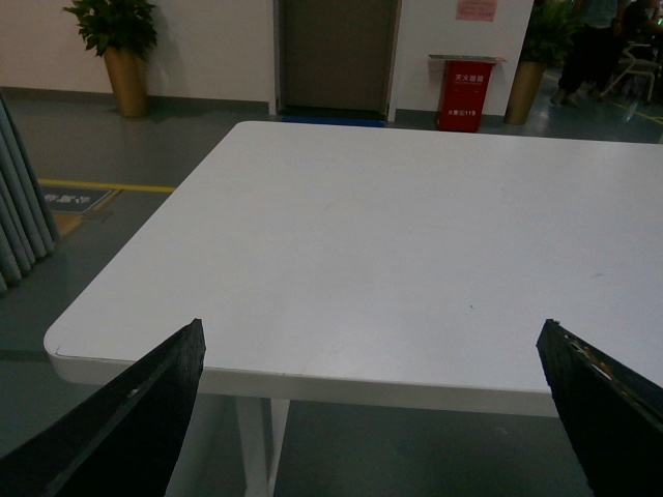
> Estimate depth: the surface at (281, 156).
0.640 m from the camera.
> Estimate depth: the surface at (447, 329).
0.307 m from the camera.
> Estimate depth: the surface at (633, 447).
0.072 m from the camera.
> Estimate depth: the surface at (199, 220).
0.444 m from the camera.
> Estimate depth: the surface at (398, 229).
0.448 m from the camera.
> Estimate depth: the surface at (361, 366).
0.272 m from the camera.
